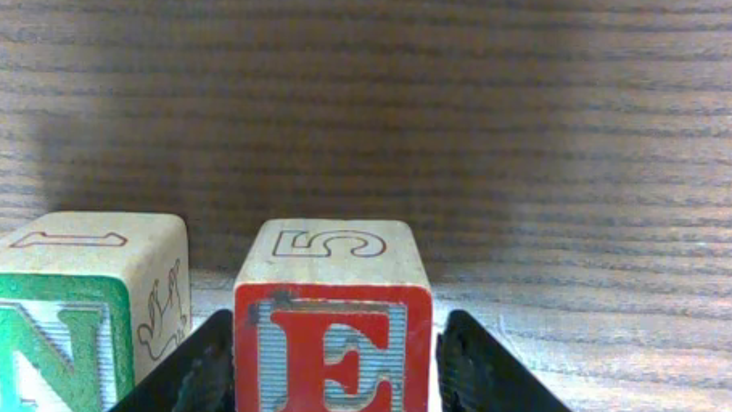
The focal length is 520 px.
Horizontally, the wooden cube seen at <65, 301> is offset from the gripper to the left.
